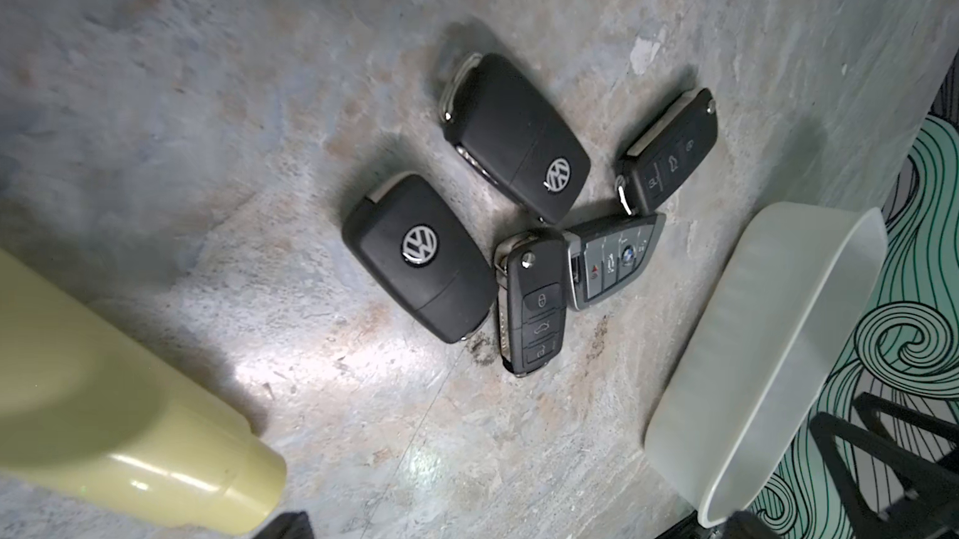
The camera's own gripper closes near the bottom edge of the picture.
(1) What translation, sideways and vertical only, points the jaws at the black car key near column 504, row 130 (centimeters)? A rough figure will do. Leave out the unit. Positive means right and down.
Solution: +0, -7
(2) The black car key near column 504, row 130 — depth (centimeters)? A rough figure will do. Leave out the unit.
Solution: 14
